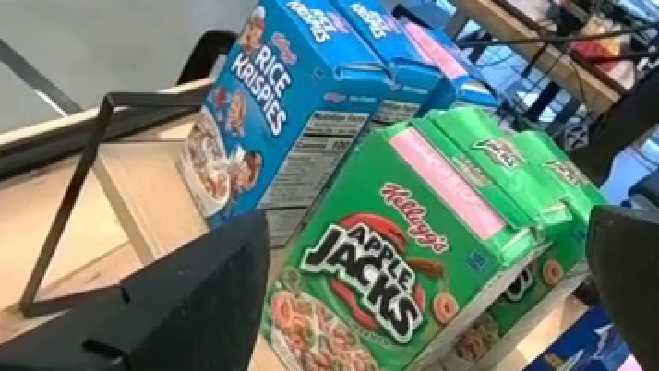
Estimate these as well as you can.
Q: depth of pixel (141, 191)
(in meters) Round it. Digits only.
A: 0.33
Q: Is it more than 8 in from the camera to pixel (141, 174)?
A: yes
